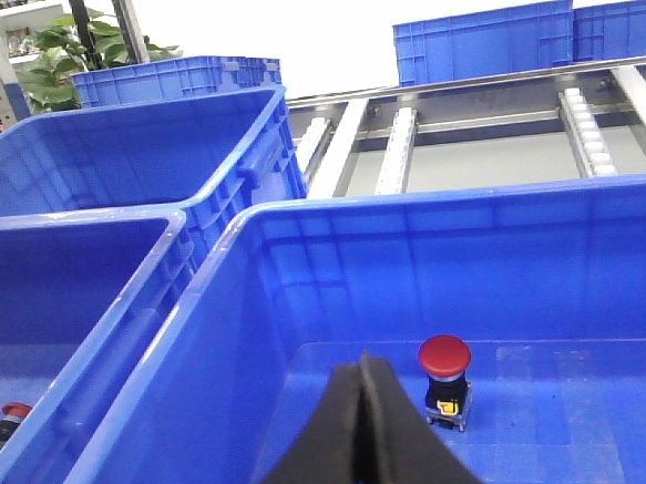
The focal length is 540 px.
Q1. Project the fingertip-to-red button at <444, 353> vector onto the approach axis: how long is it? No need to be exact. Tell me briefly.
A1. Something like 26 cm.

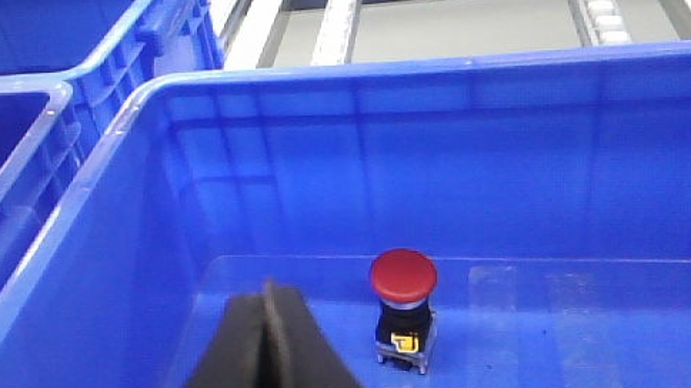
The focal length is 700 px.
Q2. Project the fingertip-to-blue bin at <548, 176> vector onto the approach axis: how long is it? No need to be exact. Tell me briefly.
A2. Something like 32 cm.

